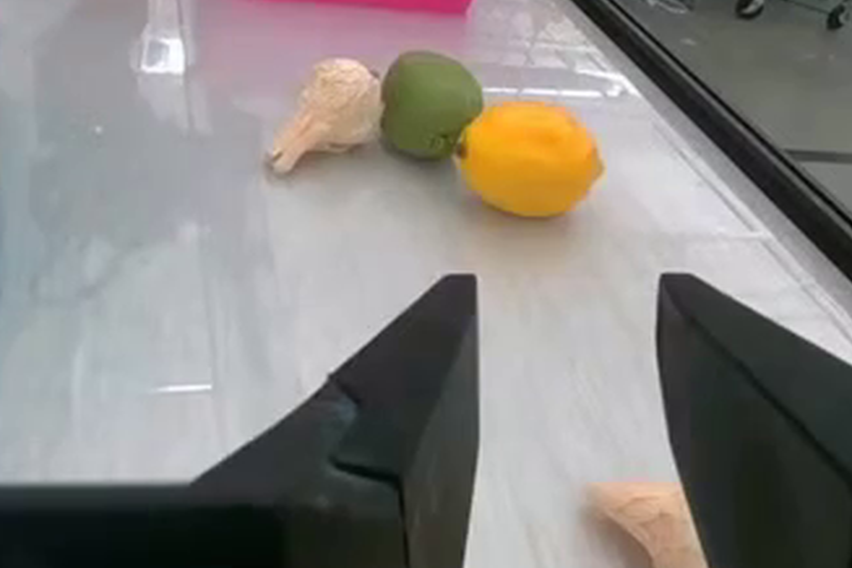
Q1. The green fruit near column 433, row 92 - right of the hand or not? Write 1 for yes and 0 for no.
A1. 0

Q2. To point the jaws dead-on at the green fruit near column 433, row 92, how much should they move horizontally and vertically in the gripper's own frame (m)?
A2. Left by 0.036 metres / down by 0.052 metres.

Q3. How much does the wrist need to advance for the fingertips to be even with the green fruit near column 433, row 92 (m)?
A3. 0.285 metres.

